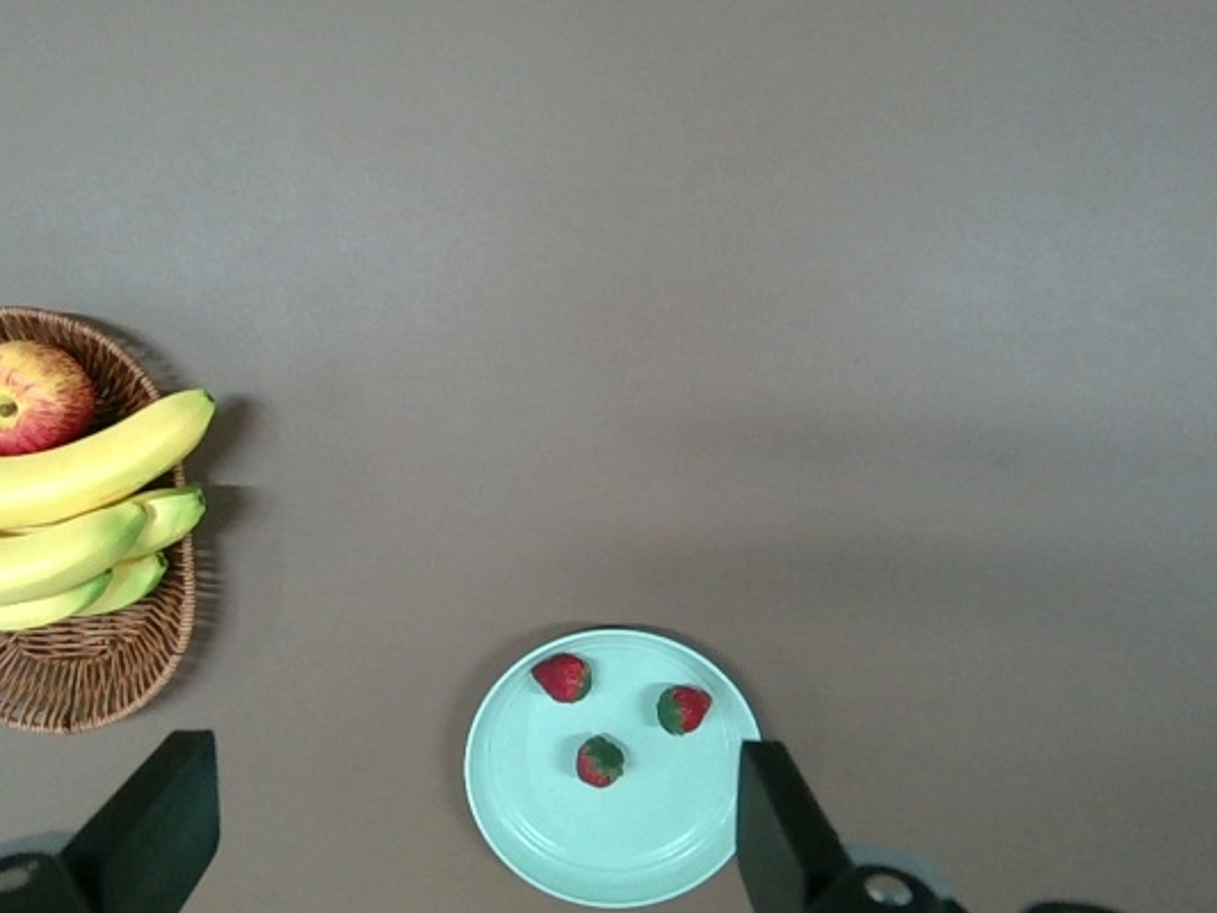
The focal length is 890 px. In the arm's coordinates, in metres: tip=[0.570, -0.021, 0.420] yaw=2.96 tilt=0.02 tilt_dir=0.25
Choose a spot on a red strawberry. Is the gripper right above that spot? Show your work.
Red strawberry: pixel (565, 674)
Going straight down, the gripper lands at: (534, 486)
Error right in the picture ≈ 0.019 m
Error up in the picture ≈ -0.122 m
Picture right, in the arm's axes = (cos(yaw), sin(yaw)) = (cos(2.96), sin(2.96)) = (-0.984, 0.181)
Picture up, in the arm's axes = (-sin(yaw), cos(yaw)) = (-0.181, -0.984)
Move = error right × picture right + error up × picture up = 0.019 × (-0.984, 0.181) + (-0.122) × (-0.181, -0.984) = (0.003, 0.123) m
Goal = tip + move = (0.570, -0.021) + (0.003, 0.123) = (0.573, 0.102) m
Distance to move = √(0.003² + 0.123²) = 0.123 m
Lined up (within 0.02 m)? 0.123 ≥ 0.02, so no
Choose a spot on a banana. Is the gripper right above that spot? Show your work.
Banana: pixel (53, 485)
Going straight down, the gripper lands at: (534, 486)
Error right in the picture ≈ -0.272 m
Error up in the picture ≈ 0.016 m
Picture right, in the arm's axes = (cos(yaw), sin(yaw)) = (cos(2.96), sin(2.96)) = (-0.984, 0.181)
Picture up, in the arm's axes = (-sin(yaw), cos(yaw)) = (-0.181, -0.984)
Move = error right × picture right + error up × picture up = -0.272 × (-0.984, 0.181) + 0.016 × (-0.181, -0.984) = (0.265, -0.065) m
Goal = tip + move = (0.570, -0.021) + (0.265, -0.065) = (0.835, -0.086) m
Distance to move = √(0.265² + (-0.065)²) = 0.273 m
Lined up (within 0.02 m)? 0.273 ≥ 0.02, so no
